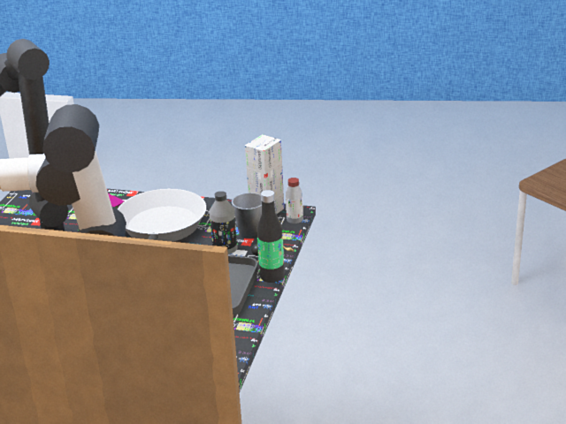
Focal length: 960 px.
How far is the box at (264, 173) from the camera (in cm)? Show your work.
Physical span ≈ 9.6 cm
Edge pixels: (247, 175), (282, 173)
Span in pixels = √((282 − 247)² + (175 − 173)²) = 35 px
Distance = focal length × physical span ÷ span in pixels = 960 × 9.6 ÷ 35 = 263.3 cm
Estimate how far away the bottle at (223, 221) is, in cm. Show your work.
Physical span ≈ 6.0 cm
Edge pixels: (211, 223), (235, 221)
Span in pixels = √((235 − 211)² + (223 − 221)²) = 24 px
Distance = focal length × physical span ÷ span in pixels = 960 × 6.0 ÷ 24 = 240.0 cm
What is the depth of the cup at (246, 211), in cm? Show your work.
Physical span ≈ 12.0 cm
Edge pixels: (246, 193), (246, 238)
Span in pixels = 238 − 193 = 45 px
Distance = focal length × physical span ÷ span in pixels = 960 × 12.0 ÷ 45 = 256.0 cm
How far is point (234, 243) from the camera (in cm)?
242.6
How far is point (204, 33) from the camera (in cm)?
544.8
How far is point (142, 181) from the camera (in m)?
4.781
